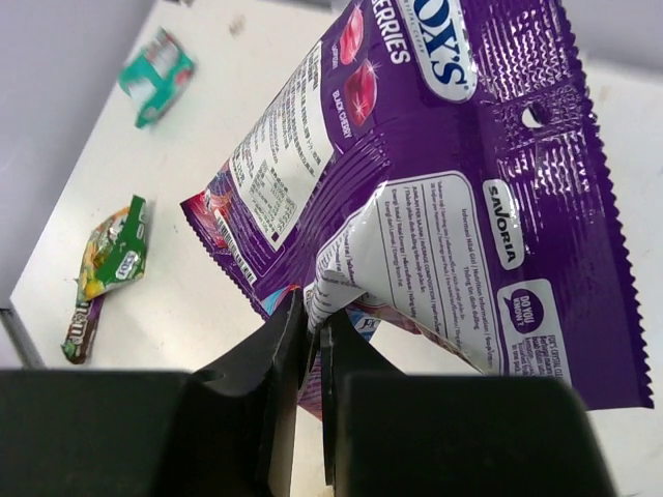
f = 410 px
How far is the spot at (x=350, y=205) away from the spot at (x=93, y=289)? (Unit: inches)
24.1 inches
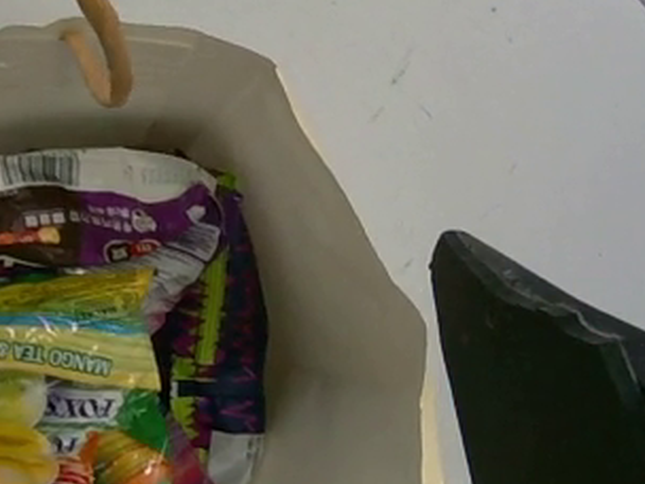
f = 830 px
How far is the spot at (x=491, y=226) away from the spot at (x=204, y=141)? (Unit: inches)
12.8 inches
